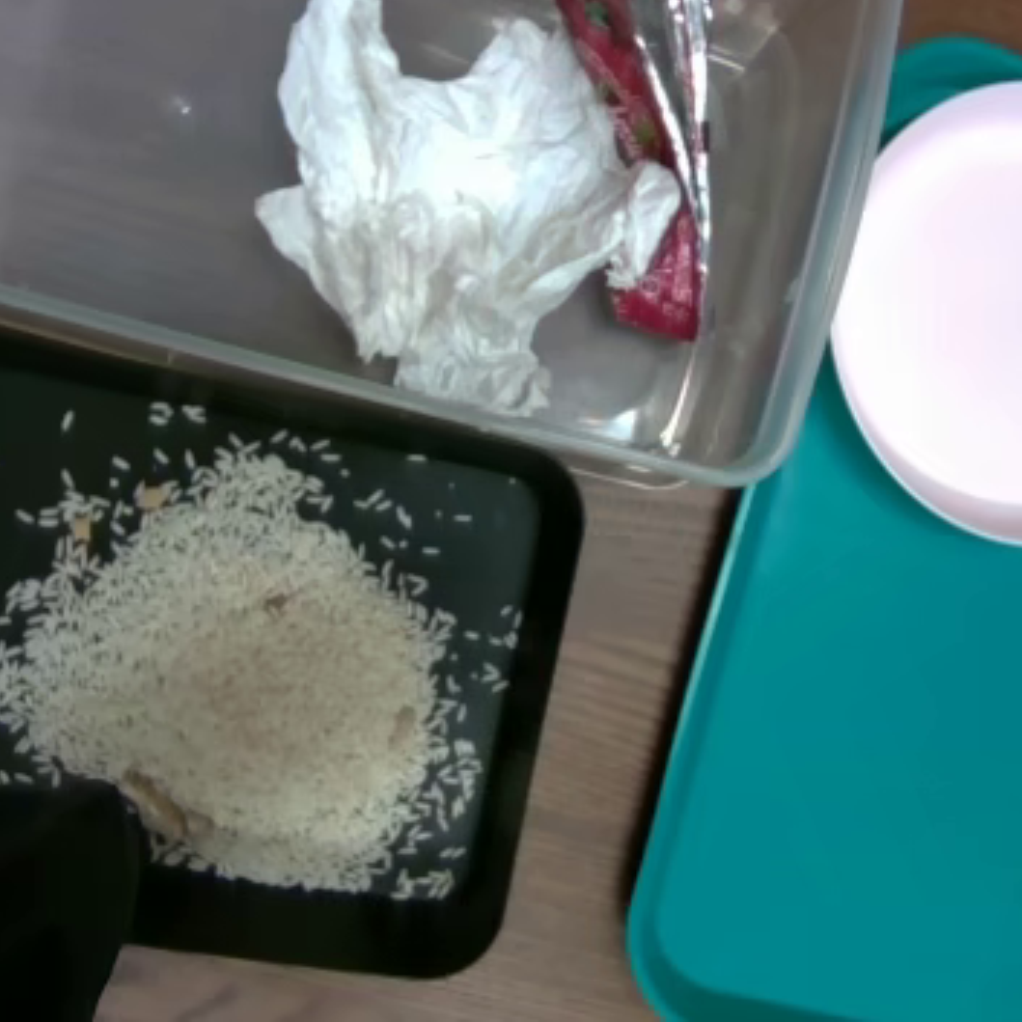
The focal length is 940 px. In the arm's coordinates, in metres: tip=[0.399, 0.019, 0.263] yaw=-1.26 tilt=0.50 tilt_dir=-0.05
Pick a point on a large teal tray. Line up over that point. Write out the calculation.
Large teal tray: pixel (910, 641)
Going straight down, the gripper lands at: (452, 596)
Offset right in the image ≈ 0.189 m
Offset up in the image ≈ -0.021 m
Image right, in the arm's axes = (cos(yaw), sin(yaw)) = (cos(-1.26), sin(-1.26)) = (0.306, -0.952)
Image up, in the arm's axes = (-sin(yaw), cos(yaw)) = (0.952, 0.306)
Move = offset right × image right + offset up × image up = 0.189 × (0.306, -0.952) + (-0.021) × (0.952, 0.306) = (0.038, -0.186) m
Target = tip + move = (0.399, 0.019) + (0.038, -0.186) = (0.437, -0.167) m
Length of the move = √(0.038² + (-0.186)²) = 0.190 m
Lined up to begin with (within 0.02 m)? 0.190 ≥ 0.02, so no
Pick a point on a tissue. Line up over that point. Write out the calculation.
Tissue: pixel (473, 201)
Going straight down, the gripper lands at: (452, 596)
Offset right in the image ≈ 0.005 m
Offset up in the image ≈ 0.140 m
Image right, in the arm's axes = (cos(yaw), sin(yaw)) = (cos(-1.26), sin(-1.26)) = (0.306, -0.952)
Image up, in the arm's axes = (-sin(yaw), cos(yaw)) = (0.952, 0.306)
Move = offset right × image right + offset up × image up = 0.005 × (0.306, -0.952) + 0.140 × (0.952, 0.306) = (0.135, 0.038) m
Target = tip + move = (0.399, 0.019) + (0.135, 0.038) = (0.534, 0.057) m
Length of the move = √(0.135² + 0.038²) = 0.140 m
Lined up to begin with (within 0.02 m)? 0.140 ≥ 0.02, so no
